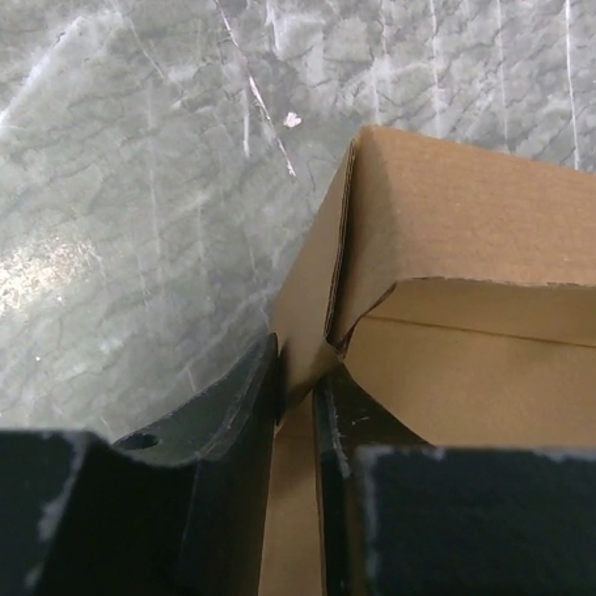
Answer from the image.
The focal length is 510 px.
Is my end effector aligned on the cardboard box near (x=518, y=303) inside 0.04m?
no
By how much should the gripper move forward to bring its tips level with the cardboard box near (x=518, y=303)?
~0.029m
